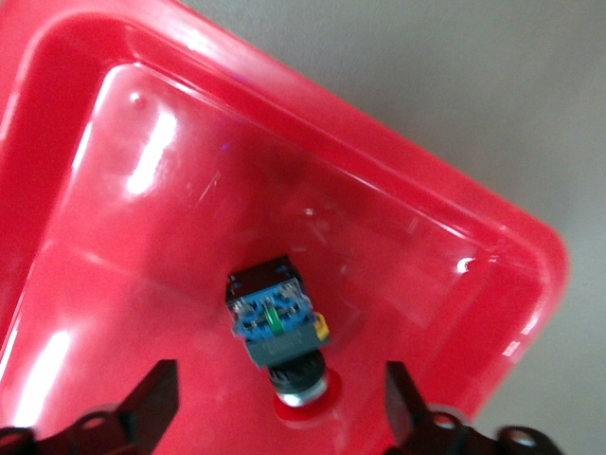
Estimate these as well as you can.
Q: If the robot turns its camera a little to the right, does the red tray seen at 85,246 move toward the middle of the view?
A: no
Q: If the robot grabbed at the view's centre and missed the red tray seen at 85,246, which way should the next attempt move, left or right?
A: left
